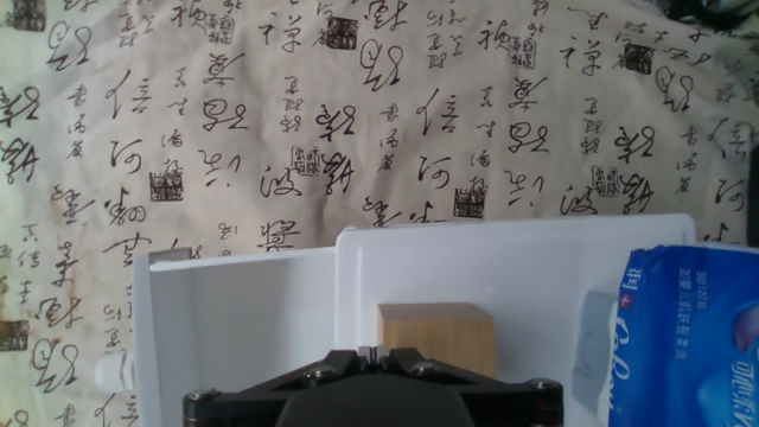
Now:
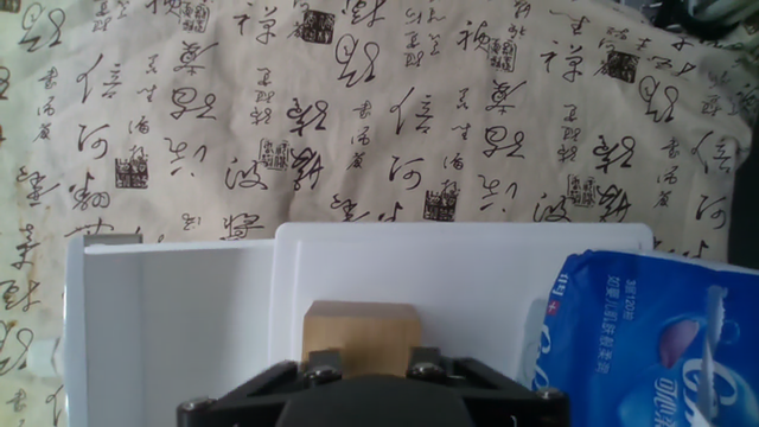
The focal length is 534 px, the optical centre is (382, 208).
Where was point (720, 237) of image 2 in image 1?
[739, 219]
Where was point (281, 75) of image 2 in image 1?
[308, 82]
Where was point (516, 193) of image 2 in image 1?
[543, 187]
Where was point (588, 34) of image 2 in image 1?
[605, 29]
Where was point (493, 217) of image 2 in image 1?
[521, 211]
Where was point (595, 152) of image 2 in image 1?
[617, 143]
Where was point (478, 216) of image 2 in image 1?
[507, 211]
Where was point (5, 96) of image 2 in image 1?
[35, 116]
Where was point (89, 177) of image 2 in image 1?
[124, 192]
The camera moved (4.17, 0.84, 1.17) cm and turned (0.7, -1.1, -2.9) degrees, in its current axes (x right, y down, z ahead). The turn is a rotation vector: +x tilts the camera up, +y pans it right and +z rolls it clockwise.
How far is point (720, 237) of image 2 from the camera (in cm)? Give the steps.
Match in image 1: (739, 219)
Lens distortion: small
With the camera's turn undone = (739, 219) rotated by (-0.7, 1.1, 2.9) degrees = (753, 244)
Shift in x = 753 − 720 = 33 px
Pixels from centre = 753 − 382 = 371 px
Depth = (focal length × move right − pixels from centre × move ahead) / shift = (534 × 4.17 − 371 × 1.17) / 33 = (2226.78 − 434.07) / 33 = 1792.71 / 33 = 54.3 cm
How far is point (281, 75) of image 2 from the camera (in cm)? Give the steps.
Match in image 1: (308, 82)
Lens distortion: small
With the camera's turn undone = (308, 82) rotated by (-0.7, 1.1, 2.9) degrees = (325, 86)
Shift in x = 325 − 281 = 44 px
Pixels from centre = 325 − 382 = -57 px
Depth = (focal length × move right − pixels from centre × move ahead) / shift = (534 × 4.17 − (-57) × 1.17) / 44 = (2226.78 − (-66.69)) / 44 = 2293.47 / 44 = 52.1 cm
